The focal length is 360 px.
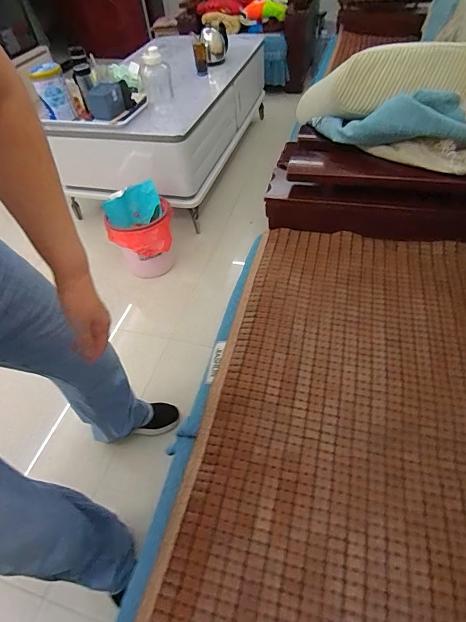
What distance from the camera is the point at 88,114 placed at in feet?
6.093

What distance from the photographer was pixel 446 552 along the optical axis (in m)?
0.567

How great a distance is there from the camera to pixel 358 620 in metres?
0.531

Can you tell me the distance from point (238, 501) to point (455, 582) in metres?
0.345

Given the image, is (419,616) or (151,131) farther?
(151,131)

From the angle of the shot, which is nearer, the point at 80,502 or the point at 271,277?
the point at 80,502

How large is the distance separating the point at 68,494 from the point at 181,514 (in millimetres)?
291

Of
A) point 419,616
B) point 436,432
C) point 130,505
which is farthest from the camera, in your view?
point 130,505

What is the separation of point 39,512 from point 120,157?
5.228ft

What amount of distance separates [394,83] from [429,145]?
1.062ft

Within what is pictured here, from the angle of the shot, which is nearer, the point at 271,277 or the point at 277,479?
the point at 277,479

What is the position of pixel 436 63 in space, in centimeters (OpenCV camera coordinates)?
(58.1, -70.6, 103.6)

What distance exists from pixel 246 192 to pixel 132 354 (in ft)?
3.968

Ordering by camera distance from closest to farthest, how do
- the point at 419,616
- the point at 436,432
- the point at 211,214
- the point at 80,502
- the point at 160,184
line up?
the point at 419,616 < the point at 436,432 < the point at 80,502 < the point at 160,184 < the point at 211,214

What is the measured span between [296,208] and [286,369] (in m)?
0.530

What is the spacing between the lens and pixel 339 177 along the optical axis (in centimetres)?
102.9

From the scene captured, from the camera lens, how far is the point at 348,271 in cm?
99.9

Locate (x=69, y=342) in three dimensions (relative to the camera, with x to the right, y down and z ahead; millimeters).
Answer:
(-308, 58, 682)

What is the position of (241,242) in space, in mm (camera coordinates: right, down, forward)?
(44, -375, 1981)

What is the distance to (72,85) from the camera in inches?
70.99

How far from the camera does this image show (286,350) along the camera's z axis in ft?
2.729

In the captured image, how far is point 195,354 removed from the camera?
1.419 m

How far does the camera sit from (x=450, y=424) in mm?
703
